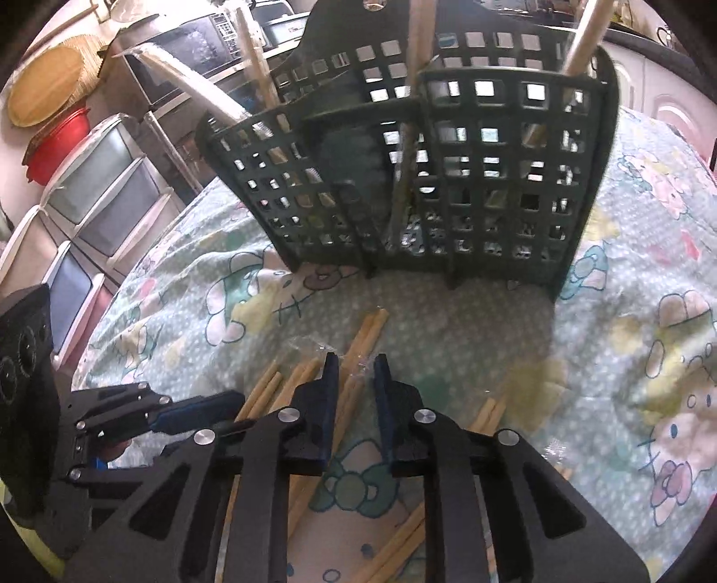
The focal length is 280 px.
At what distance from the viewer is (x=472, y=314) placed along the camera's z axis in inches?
5.01

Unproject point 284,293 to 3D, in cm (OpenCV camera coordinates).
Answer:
(-4.6, -0.1, 17.6)

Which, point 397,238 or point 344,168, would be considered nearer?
point 344,168

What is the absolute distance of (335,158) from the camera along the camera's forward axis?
0.109 meters

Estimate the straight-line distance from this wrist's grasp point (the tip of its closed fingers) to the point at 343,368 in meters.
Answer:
0.008

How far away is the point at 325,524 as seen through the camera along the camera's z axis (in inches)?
3.58

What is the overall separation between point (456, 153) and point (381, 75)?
83mm

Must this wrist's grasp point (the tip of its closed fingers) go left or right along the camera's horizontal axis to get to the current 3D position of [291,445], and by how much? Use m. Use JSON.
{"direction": "left", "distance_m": 0.020}

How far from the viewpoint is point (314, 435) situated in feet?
0.240

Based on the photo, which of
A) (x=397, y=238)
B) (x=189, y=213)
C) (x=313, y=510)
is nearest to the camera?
(x=313, y=510)

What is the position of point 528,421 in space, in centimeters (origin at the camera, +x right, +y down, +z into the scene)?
(7.2, 5.3, 9.0)

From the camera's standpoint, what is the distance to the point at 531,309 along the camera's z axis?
117 mm

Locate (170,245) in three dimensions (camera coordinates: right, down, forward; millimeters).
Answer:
(-251, -68, 306)

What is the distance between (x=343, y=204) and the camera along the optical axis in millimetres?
126

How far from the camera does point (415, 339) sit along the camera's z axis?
13.0 cm

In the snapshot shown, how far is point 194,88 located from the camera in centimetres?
9.6

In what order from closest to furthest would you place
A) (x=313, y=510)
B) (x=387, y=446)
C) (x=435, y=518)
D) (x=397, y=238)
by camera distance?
(x=435, y=518)
(x=387, y=446)
(x=313, y=510)
(x=397, y=238)

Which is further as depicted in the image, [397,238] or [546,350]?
[397,238]

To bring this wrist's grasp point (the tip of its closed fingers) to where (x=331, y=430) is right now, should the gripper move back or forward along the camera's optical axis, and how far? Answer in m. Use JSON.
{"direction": "back", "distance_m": 0.052}

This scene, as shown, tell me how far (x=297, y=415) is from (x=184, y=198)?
0.994m

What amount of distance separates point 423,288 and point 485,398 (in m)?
0.067

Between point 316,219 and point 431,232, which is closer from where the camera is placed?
point 431,232

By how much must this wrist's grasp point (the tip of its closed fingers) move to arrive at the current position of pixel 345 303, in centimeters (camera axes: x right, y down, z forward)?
(-0.7, -3.2, 2.6)

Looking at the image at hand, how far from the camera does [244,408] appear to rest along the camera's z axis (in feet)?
0.441

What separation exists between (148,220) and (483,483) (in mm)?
936

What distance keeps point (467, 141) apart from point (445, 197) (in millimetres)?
28

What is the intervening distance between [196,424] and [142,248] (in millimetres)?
807
